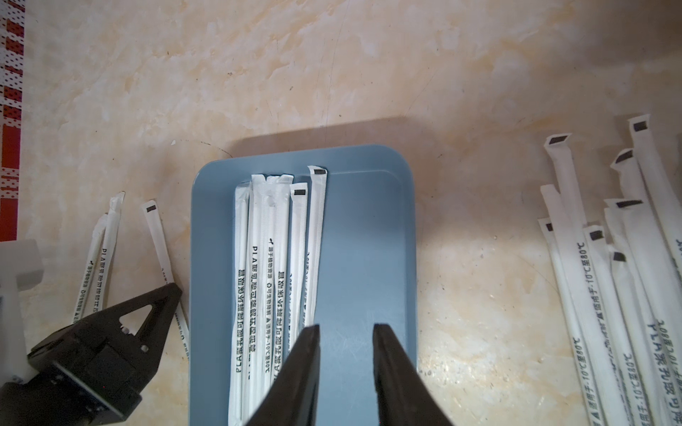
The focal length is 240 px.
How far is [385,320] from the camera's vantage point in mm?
192

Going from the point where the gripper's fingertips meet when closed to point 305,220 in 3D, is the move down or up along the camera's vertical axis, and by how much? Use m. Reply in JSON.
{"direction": "up", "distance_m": 0.043}

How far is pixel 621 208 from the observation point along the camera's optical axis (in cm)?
15.4

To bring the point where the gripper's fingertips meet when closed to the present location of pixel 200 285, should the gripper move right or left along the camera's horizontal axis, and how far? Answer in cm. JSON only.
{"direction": "left", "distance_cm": 12.5}

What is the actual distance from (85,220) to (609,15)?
0.564 metres

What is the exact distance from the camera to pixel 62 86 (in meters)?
0.353

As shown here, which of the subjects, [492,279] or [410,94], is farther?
[410,94]

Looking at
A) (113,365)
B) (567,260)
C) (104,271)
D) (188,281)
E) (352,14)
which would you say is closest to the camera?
(567,260)

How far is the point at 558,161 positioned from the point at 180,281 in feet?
1.169

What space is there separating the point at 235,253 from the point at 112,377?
0.117 m

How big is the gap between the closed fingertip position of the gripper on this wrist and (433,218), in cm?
12.6

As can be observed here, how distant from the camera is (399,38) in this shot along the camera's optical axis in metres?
0.206

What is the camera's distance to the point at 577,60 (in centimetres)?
16.6

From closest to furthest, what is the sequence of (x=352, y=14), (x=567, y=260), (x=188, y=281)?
(x=567, y=260), (x=352, y=14), (x=188, y=281)

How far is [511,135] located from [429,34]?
0.102 meters

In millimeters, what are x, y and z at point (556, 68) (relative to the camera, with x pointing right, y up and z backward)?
(154, 95, -170)

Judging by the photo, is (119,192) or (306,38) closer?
(306,38)

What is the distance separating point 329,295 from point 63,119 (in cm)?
46.1

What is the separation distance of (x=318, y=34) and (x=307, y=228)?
6.83 inches

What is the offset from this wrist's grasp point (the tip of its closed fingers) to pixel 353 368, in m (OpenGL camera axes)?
(0.011, -0.071, -0.102)

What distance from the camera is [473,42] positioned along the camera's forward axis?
0.187 metres

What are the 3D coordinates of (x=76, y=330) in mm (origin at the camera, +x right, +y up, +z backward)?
(-197, -83, -178)

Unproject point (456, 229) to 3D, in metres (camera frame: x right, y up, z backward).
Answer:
(0.089, -0.013, -0.182)

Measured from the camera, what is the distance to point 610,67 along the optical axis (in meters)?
0.160

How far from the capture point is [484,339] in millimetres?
172

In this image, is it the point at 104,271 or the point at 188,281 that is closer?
the point at 188,281

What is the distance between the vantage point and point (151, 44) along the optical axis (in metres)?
0.301
